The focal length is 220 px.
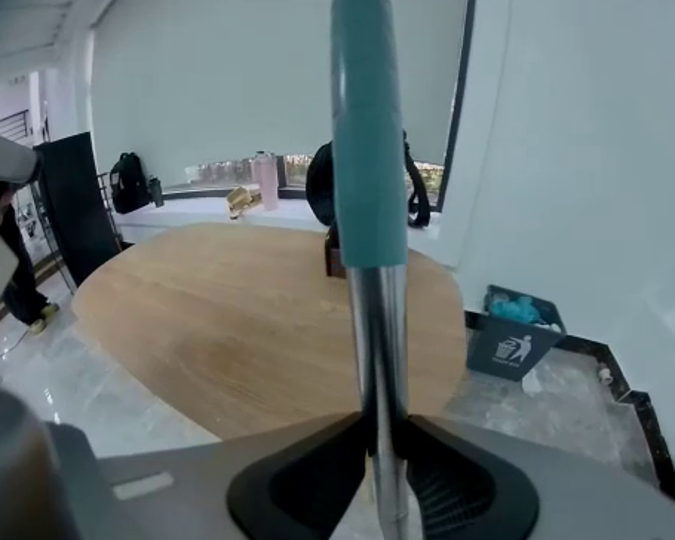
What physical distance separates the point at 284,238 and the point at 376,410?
0.559 meters

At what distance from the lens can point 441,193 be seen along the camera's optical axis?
88.9 cm

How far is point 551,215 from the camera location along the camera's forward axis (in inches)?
20.29

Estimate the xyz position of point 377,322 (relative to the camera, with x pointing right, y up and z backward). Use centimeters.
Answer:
(1.4, -1.8, -7.5)

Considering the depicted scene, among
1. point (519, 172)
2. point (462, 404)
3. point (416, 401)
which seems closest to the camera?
point (416, 401)

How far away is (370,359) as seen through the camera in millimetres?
78

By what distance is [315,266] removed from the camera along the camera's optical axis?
45.8cm

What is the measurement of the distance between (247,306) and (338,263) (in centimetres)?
16.8

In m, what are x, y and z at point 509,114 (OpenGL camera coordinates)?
(0.454, 0.473, -0.469)

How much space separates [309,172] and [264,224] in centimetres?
36.9

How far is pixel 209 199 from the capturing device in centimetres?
149.7

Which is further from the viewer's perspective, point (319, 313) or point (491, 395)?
point (491, 395)

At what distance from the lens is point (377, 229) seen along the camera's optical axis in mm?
69

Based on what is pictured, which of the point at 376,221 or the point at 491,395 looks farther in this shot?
the point at 491,395

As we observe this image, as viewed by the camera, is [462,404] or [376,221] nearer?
[376,221]

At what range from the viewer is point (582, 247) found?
48.8 centimetres

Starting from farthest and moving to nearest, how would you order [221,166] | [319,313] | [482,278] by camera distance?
[221,166] > [482,278] > [319,313]

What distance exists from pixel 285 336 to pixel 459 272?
69.5 cm

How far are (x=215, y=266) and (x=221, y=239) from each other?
0.168 m

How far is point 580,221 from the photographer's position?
1.529 feet

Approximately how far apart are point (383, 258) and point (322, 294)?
0.307 metres

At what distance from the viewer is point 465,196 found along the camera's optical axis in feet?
2.080

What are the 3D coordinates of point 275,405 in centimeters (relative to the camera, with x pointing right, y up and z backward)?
(-7.0, -13.6, -20.6)
